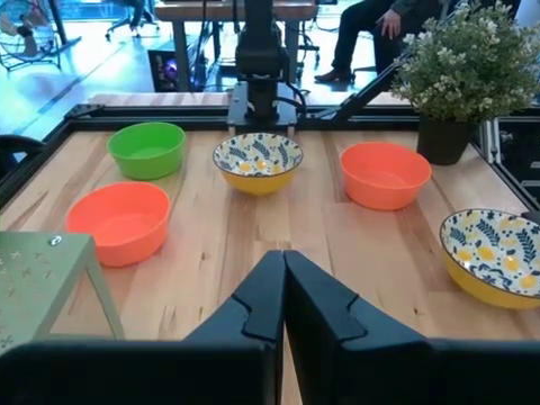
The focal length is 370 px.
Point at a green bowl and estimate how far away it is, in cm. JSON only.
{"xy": [144, 146], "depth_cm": 60.7}
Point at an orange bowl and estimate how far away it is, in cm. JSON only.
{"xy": [119, 214], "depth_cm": 47.7}
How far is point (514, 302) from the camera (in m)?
0.318
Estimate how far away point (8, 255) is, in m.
0.243
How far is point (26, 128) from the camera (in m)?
2.686
